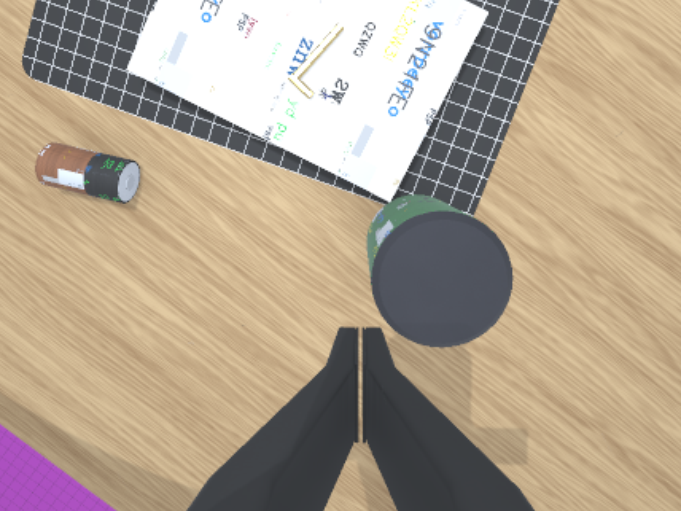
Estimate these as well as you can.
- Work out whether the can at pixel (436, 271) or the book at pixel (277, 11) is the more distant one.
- My answer is the book.
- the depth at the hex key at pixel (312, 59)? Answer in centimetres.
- Close to 28.4 centimetres.
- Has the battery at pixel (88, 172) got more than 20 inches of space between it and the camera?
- no
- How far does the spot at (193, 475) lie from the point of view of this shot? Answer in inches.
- That's 15.4 inches.
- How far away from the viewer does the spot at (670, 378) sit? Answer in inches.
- Roughly 14.0 inches.
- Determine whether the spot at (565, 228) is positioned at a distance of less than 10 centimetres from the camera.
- no
